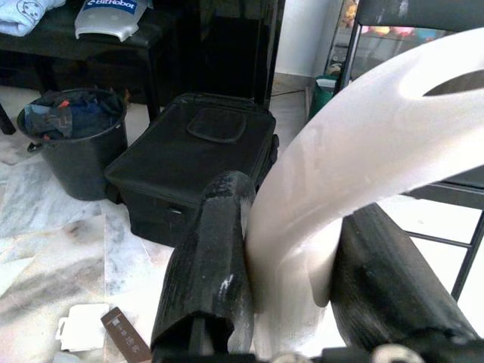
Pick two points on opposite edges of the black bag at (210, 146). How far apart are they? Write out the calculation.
Real size ≈ 52.5 cm
Edge pixels: (126, 205), (265, 109)
Size in pixels = √((265 − 126)² + (205 − 109)²) = 169 px
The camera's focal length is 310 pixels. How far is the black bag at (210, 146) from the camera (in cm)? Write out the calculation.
Depth = focal length × real size ÷ size in pixels = 310 × 52.5 ÷ 169 = 96.3 cm
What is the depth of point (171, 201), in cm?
72.4
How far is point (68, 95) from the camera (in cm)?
90.8
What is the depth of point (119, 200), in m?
0.981
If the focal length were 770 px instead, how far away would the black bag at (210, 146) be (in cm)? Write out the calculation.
Depth = focal length × real size ÷ size in pixels = 770 × 52.5 ÷ 169 = 239.2 cm
